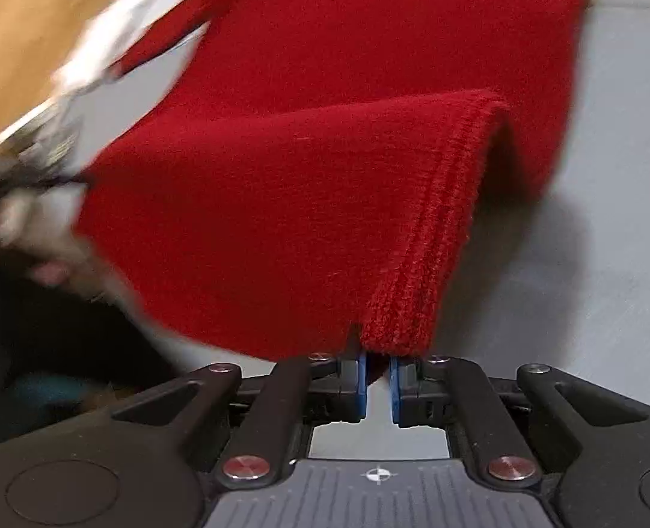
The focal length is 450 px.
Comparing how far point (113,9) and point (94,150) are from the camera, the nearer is point (94,150).
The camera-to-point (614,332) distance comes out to 18 cm.
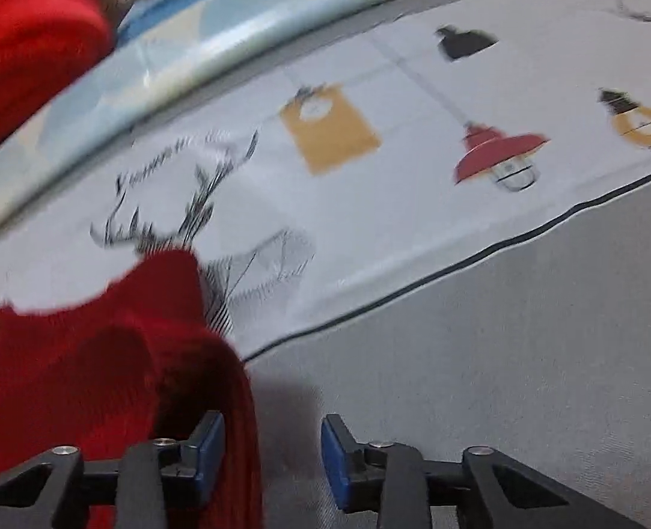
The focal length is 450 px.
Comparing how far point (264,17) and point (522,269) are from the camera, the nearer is point (522,269).
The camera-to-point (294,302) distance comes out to 27 cm.
